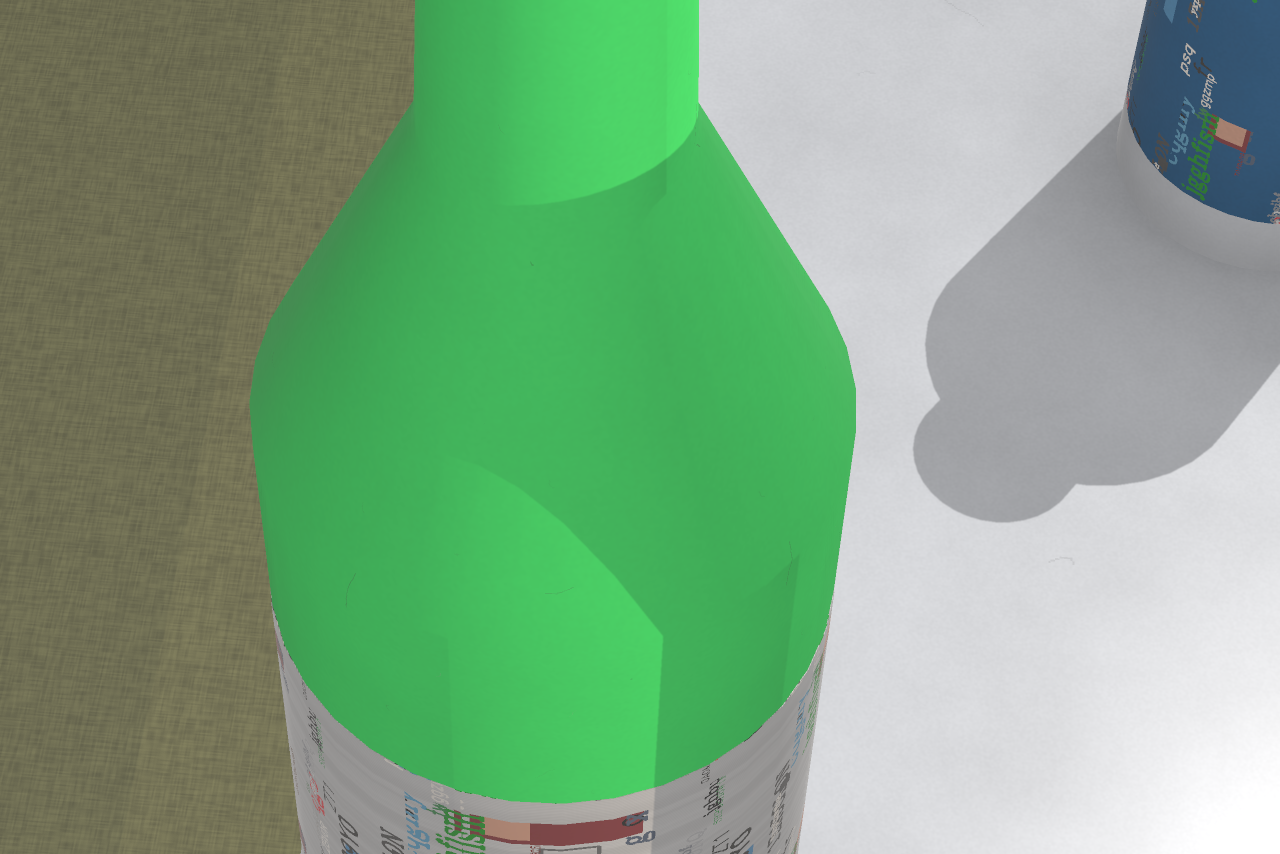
(1) the depth at the spot at x=1207, y=472?
Solution: Roughly 61.9 cm.
(2) the depth at the spot at x=379, y=282?
Solution: Roughly 35.8 cm.
(3) the depth at the spot at x=320, y=437?
Solution: Roughly 37.2 cm.
(4) the depth at the spot at x=6, y=480?
Solution: Roughly 170.0 cm.
(5) the depth at the spot at x=810, y=712?
Solution: Roughly 42.9 cm.
(6) the depth at the spot at x=743, y=381?
Solution: Roughly 36.4 cm.
(7) Depth estimate for the spot at x=766, y=118, please.
Solution: Roughly 67.1 cm.
(8) Straight-line distance, the spot at x=320, y=437 to the spot at x=1207, y=472?
Solution: Roughly 28.9 cm.
